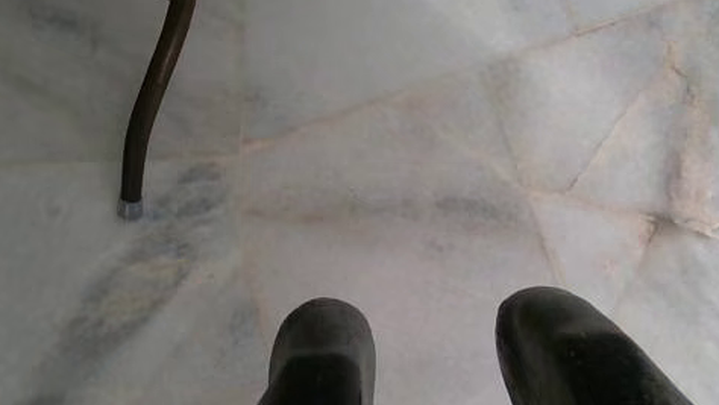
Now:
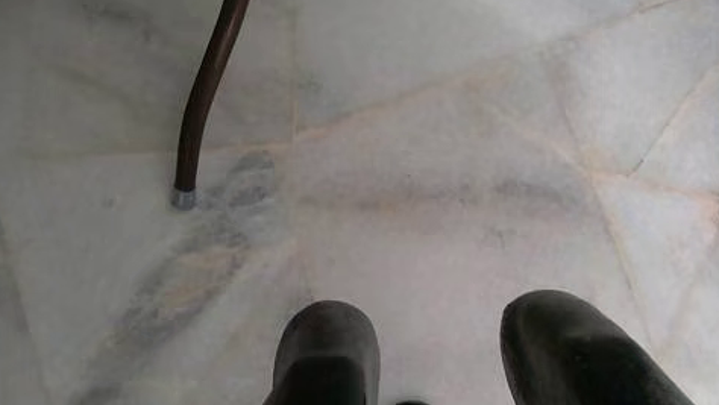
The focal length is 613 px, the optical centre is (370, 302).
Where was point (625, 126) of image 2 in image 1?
[561, 146]
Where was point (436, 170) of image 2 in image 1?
[379, 185]
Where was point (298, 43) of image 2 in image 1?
[245, 56]
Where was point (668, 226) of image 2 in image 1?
[599, 243]
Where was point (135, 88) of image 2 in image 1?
[82, 97]
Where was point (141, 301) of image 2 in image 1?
[87, 310]
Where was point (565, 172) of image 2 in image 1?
[503, 189]
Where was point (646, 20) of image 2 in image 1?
[582, 44]
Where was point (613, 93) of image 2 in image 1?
[550, 114]
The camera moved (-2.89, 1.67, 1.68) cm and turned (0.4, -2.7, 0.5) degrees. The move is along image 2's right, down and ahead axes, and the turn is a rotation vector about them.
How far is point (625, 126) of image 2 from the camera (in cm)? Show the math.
In image 1: (561, 146)
Lens distortion: small
With the camera's turn undone = (561, 146) rotated by (-0.4, 2.7, -0.5) degrees = (591, 146)
Parallax in x = 591 - 625 = -34 px
Pixels from centre = 591 - 370 = 221 px
Depth = (focal length * move right - pixels from centre * move ahead) / parallax = (613 * (-2.89) - 221 * 1.68) / (-34) = (-1771.57 - 371.28) / (-34) = -2142.85 / (-34) = 63.0 cm
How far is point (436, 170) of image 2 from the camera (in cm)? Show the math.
In image 1: (379, 185)
Lens distortion: small
With the camera's turn undone = (379, 185) rotated by (-0.4, 2.7, -0.5) degrees = (407, 189)
Parallax in x = 407 - 436 = -29 px
Pixels from centre = 407 - 370 = 37 px
Depth = (focal length * move right - pixels from centre * move ahead) / parallax = (613 * (-2.89) - 37 * 1.68) / (-29) = (-1771.57 - 62.16) / (-29) = -1833.73 / (-29) = 63.2 cm
